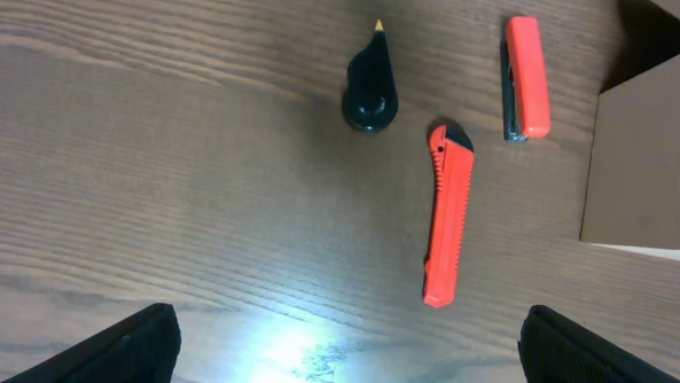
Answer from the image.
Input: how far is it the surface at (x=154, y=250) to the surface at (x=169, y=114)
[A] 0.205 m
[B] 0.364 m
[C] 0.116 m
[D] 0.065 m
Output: C
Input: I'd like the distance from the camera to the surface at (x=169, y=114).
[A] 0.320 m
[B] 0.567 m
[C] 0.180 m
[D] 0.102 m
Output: A
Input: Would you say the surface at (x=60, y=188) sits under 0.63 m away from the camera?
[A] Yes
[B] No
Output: A
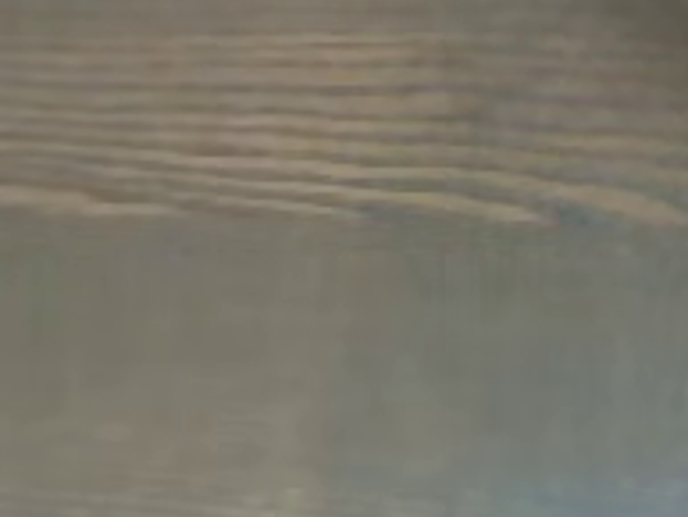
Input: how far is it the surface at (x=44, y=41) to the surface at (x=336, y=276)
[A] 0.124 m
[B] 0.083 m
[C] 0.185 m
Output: C
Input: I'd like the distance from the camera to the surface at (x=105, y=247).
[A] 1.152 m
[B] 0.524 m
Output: B
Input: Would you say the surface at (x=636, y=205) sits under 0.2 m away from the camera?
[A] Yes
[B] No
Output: B
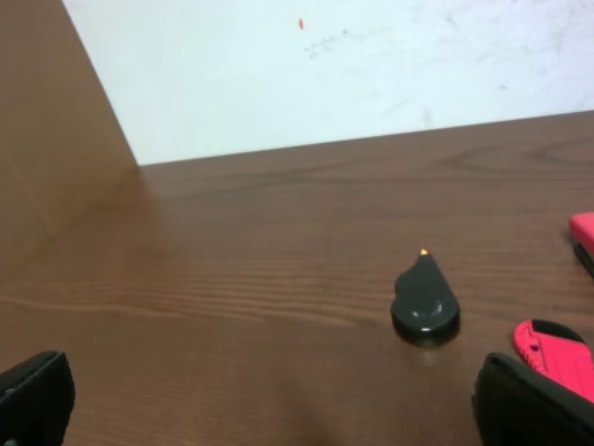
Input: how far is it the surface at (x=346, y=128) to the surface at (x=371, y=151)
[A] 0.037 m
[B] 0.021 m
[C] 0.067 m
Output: C
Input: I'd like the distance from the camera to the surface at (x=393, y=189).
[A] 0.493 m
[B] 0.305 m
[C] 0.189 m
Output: A
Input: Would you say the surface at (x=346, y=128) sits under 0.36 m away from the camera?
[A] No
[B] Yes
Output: A
